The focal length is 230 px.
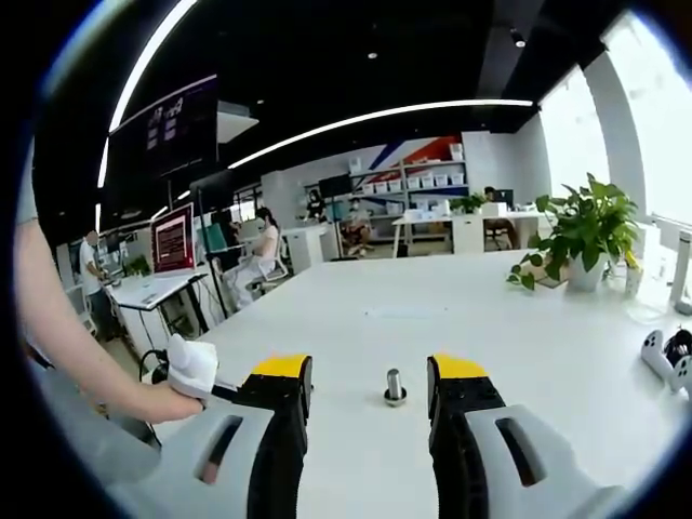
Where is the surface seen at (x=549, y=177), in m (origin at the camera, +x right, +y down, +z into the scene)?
(3.554, -1.501, 3.067)

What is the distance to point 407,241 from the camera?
478.2cm

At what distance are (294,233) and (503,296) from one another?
386.4 cm

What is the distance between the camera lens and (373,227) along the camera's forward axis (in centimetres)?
539.6

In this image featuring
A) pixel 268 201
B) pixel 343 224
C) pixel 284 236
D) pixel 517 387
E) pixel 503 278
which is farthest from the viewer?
pixel 268 201

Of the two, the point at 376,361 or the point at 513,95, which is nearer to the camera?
the point at 376,361

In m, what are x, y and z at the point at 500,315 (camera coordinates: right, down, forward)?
(0.347, 0.147, 0.490)

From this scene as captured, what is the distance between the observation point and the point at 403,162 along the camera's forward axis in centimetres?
513.2

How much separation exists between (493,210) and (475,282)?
9.804ft

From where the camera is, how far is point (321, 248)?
4.647m

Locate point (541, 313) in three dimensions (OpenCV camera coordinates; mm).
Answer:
(455, 143, 440)

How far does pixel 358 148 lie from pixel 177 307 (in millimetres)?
5128

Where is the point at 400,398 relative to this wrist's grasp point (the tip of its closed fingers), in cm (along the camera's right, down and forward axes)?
(4.6, 16.0, 16.9)

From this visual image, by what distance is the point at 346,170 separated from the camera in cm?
548.9

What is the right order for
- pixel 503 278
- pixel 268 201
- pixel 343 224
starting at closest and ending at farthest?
pixel 503 278 < pixel 343 224 < pixel 268 201

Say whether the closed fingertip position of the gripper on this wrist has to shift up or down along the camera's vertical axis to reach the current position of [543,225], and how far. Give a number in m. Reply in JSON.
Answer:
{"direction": "up", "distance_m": 0.516}

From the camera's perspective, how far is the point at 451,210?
366.0 centimetres

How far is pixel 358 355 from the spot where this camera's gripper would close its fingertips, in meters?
0.361

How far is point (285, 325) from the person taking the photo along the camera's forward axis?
24.22 inches

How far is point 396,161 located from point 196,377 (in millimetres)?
5639

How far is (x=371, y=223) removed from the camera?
5.387 meters

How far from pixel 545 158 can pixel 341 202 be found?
4595 mm

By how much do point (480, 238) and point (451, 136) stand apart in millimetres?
3011

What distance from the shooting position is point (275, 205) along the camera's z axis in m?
5.855

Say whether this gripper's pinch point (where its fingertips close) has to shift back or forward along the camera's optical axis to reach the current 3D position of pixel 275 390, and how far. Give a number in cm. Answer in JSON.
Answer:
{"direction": "back", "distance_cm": 5.4}

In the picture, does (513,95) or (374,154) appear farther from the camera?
(374,154)
